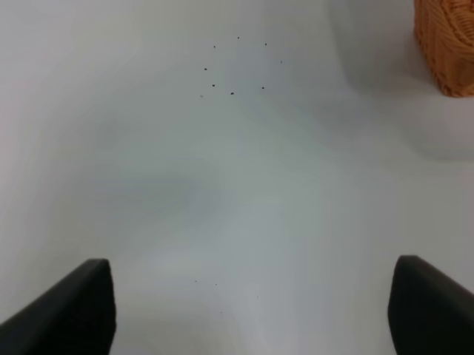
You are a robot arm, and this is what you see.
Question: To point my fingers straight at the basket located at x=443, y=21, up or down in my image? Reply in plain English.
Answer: Go up to aim at the basket.

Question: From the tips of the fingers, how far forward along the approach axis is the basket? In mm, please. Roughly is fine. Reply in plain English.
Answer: 335 millimetres ahead.

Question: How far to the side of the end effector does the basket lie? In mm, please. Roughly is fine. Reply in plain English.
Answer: About 183 millimetres to the right, I think.

